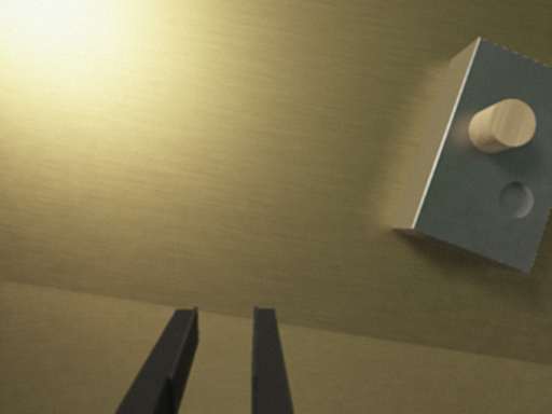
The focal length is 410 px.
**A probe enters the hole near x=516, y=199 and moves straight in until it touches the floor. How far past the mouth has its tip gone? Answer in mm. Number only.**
4

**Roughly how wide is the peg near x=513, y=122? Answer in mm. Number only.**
23

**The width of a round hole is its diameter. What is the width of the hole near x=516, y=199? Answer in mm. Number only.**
19

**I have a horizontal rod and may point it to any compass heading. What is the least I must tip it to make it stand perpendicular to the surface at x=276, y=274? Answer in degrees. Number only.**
90

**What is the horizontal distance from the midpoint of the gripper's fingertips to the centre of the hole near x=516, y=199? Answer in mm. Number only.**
150

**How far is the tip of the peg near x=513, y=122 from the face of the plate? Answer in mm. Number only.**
18

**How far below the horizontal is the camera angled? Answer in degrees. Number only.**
85

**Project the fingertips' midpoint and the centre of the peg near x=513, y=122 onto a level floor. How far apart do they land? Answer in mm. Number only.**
152

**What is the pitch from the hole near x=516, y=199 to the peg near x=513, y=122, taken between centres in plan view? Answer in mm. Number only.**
38

